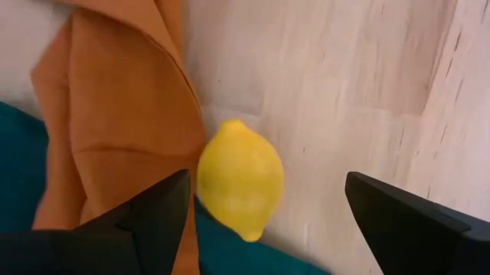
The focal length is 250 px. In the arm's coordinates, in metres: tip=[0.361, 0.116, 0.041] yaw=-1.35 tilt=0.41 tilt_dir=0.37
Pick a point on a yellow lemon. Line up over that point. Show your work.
Yellow lemon: at (240, 179)
Spot straight below the gripper: (266, 180)
Offset right in the picture ≈ -0.012 m
Offset up in the picture ≈ 0.001 m
Picture right, in the arm's axes = (cos(yaw), sin(yaw)) = (cos(-1.35), sin(-1.35)) = (0.219, -0.976)
Picture up, in the arm's axes = (-sin(yaw), cos(yaw)) = (0.976, 0.219)
Move = offset right * picture right + offset up * picture up = -0.012 * (0.219, -0.976) + 0.001 * (0.976, 0.219) = (-0.002, 0.012) m
Target = tip + move = (0.361, 0.116) + (-0.002, 0.012) = (0.359, 0.128) m
Length of the move = sqrt((-0.002)^2 + 0.012^2) = 0.012 m
Already lined up (within 0.02 m)? 0.012 < 0.02, so yes
